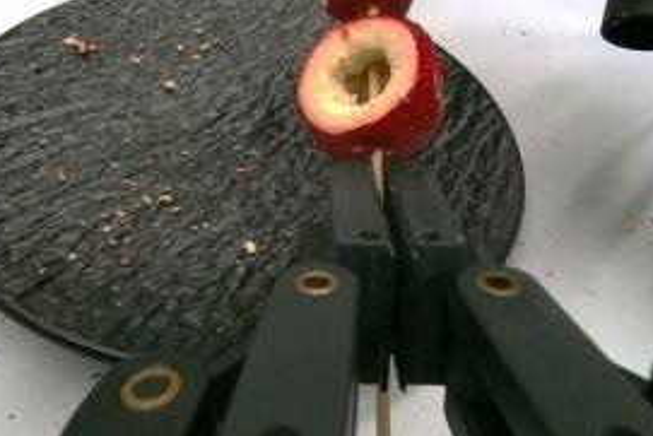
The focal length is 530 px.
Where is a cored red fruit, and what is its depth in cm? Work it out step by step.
Pixel: (355, 124)
Edges: (372, 18), (372, 150)
Span in the image = 150 - 18 = 132 px
Physical span ~ 2.5 cm
Distance = focal length * physical span / span in the image = 530 * 2.5 / 132 = 10.0 cm
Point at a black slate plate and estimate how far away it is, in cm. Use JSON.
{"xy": [107, 181], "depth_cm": 17.5}
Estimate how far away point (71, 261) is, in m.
0.145
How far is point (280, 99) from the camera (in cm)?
22.6
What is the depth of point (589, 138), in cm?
25.6
